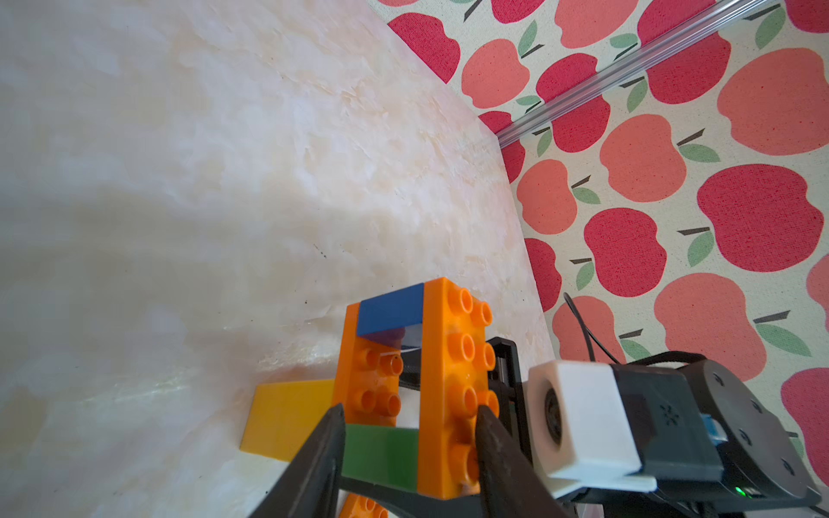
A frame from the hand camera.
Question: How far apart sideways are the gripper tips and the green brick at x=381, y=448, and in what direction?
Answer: 0.8 cm to the left

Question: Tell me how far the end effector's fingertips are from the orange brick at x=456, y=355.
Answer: 2.8 cm

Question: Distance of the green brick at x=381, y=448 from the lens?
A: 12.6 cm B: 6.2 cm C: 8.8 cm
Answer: C

